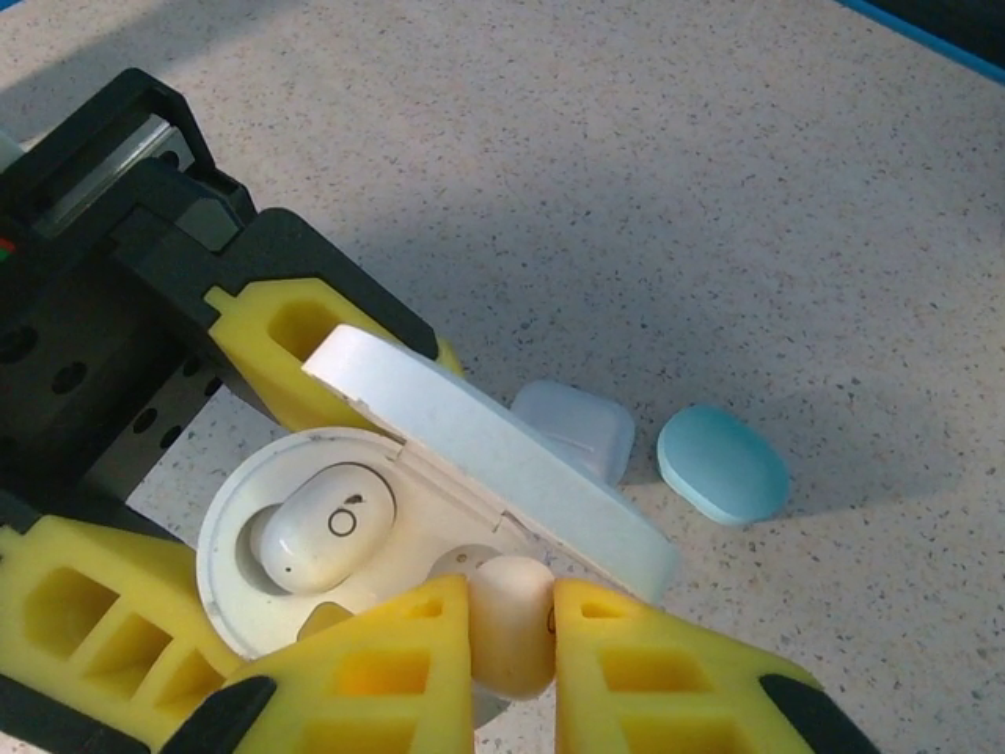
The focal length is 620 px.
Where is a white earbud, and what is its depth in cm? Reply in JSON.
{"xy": [308, 541], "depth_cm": 9.0}
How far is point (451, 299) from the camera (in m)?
0.336
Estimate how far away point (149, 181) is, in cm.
9.9
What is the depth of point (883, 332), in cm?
32.4
